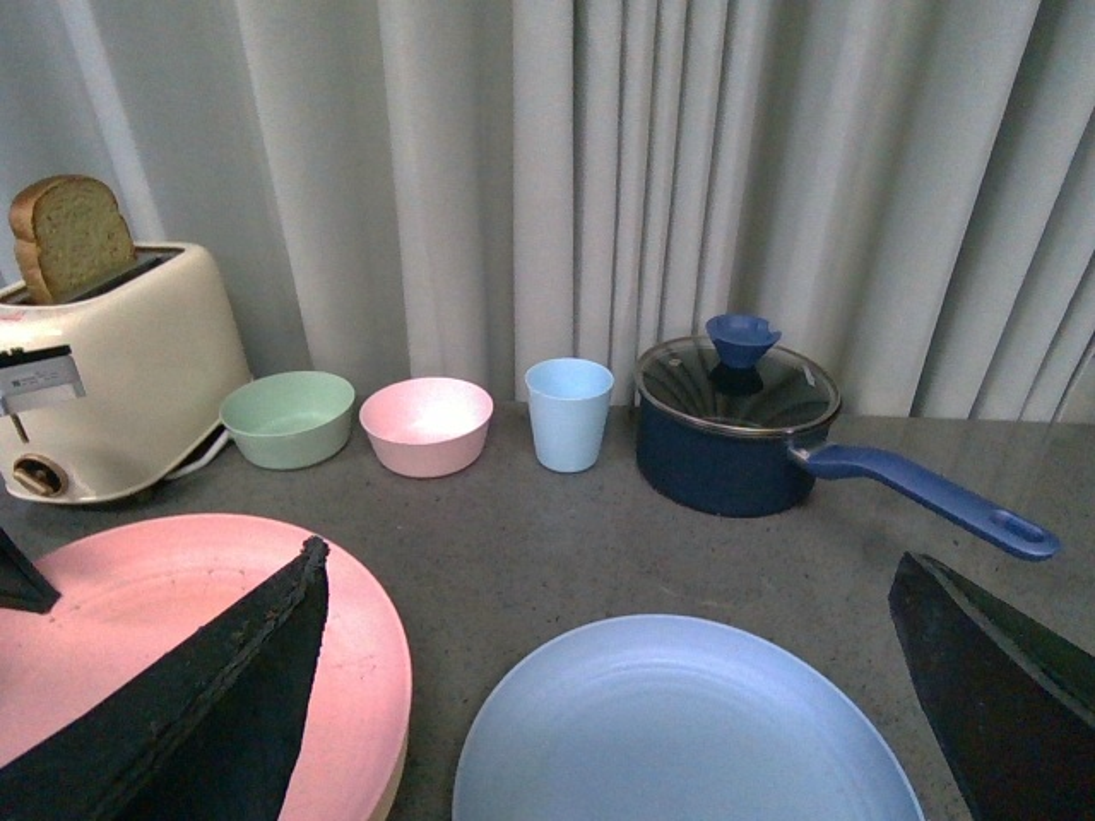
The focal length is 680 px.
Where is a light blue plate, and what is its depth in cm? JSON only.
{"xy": [640, 717], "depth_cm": 38.0}
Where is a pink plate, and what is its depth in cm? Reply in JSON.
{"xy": [139, 585], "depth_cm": 42.0}
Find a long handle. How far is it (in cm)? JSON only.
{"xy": [970, 512], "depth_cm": 41.1}
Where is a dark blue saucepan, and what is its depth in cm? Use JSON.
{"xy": [739, 411], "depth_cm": 52.1}
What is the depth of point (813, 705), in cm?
37.5
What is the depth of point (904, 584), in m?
0.10
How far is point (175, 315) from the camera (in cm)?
57.0
